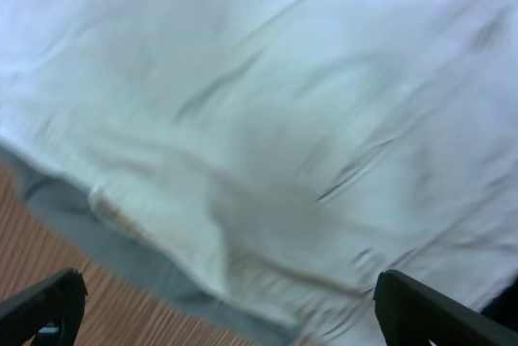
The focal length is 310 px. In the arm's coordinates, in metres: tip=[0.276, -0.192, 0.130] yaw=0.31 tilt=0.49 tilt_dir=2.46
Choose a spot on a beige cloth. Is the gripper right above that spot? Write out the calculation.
Beige cloth: at (299, 135)
Spot straight below the gripper: (270, 232)
Gap right in the image ~ 0.016 m
Gap up in the image ~ 0.053 m
Image right, in the arm's axes = (cos(yaw), sin(yaw)) = (cos(0.31), sin(0.31)) = (0.952, 0.305)
Image up, in the arm's axes = (-sin(yaw), cos(yaw)) = (-0.305, 0.952)
Move = gap right * image right + gap up * image up = 0.016 * (0.952, 0.305) + 0.053 * (-0.305, 0.952) = (-0.001, 0.055) m
Target = tip + move = (0.276, -0.192) + (-0.001, 0.055) = (0.275, -0.137) m
Length of the move = sqrt((-0.001)**2 + 0.055**2) = 0.055 m
Lined up (within 0.02 m)? 0.055 >= 0.02, so no
